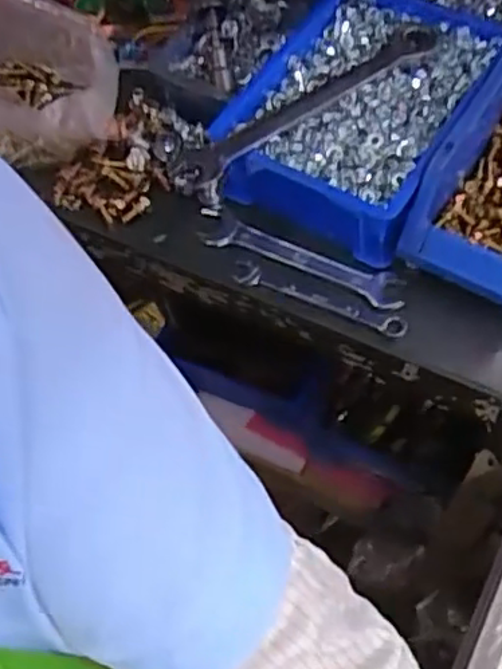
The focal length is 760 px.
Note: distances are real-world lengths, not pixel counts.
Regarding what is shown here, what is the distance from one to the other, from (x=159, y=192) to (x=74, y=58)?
10.7 cm

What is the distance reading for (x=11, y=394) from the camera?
0.211 m

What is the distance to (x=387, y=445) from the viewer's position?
34.30 inches

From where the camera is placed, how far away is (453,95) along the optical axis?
1.764ft

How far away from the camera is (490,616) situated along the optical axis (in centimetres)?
42.0

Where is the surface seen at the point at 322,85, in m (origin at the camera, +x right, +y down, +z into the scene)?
(0.052, -0.176, 0.549)

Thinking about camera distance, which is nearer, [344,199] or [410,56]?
[344,199]

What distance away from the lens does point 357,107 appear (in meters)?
0.544

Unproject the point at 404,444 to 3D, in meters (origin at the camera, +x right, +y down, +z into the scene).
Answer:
(0.177, 0.127, 0.863)

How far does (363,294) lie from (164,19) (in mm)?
296

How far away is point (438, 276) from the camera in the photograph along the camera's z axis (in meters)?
0.509

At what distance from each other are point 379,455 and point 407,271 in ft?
1.242

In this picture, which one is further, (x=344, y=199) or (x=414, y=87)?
(x=414, y=87)

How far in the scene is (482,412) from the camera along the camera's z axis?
487 mm

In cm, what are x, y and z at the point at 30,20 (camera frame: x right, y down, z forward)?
(-15.9, -22.7, 58.0)

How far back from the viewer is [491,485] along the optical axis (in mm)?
580

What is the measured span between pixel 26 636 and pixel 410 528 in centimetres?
61.0

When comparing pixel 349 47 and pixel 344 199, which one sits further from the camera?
pixel 349 47

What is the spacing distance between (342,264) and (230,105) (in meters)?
0.136

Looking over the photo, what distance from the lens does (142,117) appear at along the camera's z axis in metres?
0.603

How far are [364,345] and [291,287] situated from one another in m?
0.067
